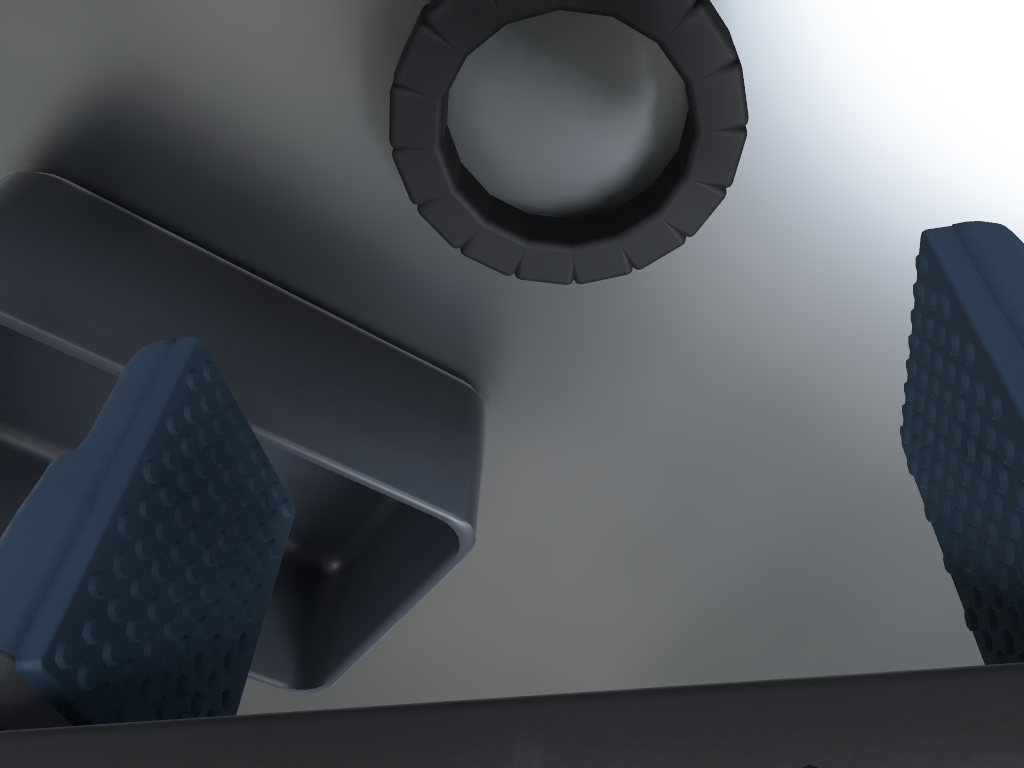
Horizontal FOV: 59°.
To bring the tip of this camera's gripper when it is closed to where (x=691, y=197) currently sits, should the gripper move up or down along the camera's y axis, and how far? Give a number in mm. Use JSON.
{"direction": "up", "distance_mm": 37}

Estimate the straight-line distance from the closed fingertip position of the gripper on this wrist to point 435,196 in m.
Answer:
0.064

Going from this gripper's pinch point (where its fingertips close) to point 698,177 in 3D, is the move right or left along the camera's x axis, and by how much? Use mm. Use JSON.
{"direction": "right", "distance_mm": 28}

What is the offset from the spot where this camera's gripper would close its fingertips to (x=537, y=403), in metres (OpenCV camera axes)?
(-0.001, 0.004, 0.099)

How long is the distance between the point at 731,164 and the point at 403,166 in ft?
0.203

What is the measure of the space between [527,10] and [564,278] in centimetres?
5.5

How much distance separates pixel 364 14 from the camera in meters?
0.167

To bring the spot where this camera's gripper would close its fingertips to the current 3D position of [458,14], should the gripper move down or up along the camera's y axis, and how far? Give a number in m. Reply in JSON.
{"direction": "up", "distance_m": 0.063}

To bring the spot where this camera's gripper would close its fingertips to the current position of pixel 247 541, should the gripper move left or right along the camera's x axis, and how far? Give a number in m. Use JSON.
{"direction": "left", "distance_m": 0.045}

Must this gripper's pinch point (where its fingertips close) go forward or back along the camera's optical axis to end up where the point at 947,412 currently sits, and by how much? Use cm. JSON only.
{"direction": "back", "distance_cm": 2.2}

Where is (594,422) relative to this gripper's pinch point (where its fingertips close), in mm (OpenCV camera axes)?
(14, 9, 102)

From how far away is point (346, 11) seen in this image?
0.167m

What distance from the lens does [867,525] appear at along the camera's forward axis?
0.837ft

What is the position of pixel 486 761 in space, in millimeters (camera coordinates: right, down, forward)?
(-2, 26, 64)

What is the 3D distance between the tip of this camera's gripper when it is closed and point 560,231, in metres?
0.066

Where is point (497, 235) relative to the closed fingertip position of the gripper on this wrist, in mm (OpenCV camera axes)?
(-10, -31, 52)

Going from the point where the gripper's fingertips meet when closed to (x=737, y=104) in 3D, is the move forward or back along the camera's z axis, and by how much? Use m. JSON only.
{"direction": "forward", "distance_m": 0.031}

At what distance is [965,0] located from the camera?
160 mm

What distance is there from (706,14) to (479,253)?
0.063 metres

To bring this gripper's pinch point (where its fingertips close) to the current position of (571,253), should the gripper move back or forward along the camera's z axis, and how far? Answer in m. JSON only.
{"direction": "forward", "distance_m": 0.054}
